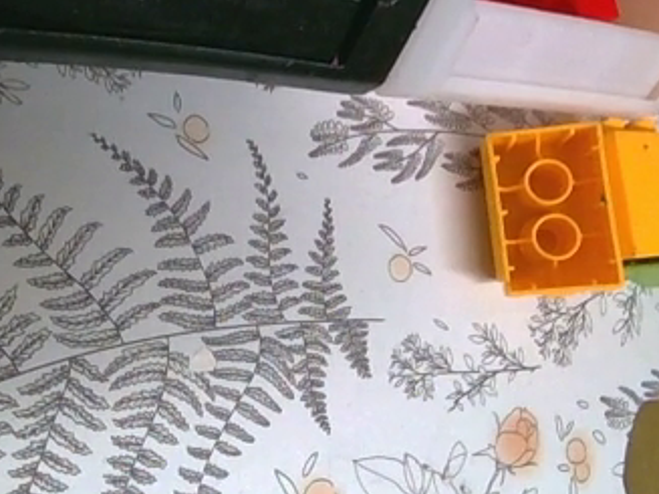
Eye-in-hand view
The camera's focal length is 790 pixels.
Operator: Say the depth of the orange lego seen at 553,208. Round it.
Robot: approximately 24cm
Operator: If you measured straight from point 293,261 to the black container seen at 154,13 with a ruler, what would you get? Round it.
Robot: approximately 8cm
Operator: the black container seen at 154,13 vs point 293,261, which is further away
Robot: point 293,261
Operator: Can you tell if point 214,222 is closer to the camera than point 581,317? (yes/no)
Robot: yes
Operator: In this photo, does point 657,154 lie less than 10cm from the point the shot was taken from? (yes/no)
Robot: no
Operator: Point 218,265 is how far from the camera? Round it.
Robot: approximately 20cm
Operator: In the actual world, point 37,311 is how far from the orange lego seen at 553,208? Round it.
Robot: approximately 15cm
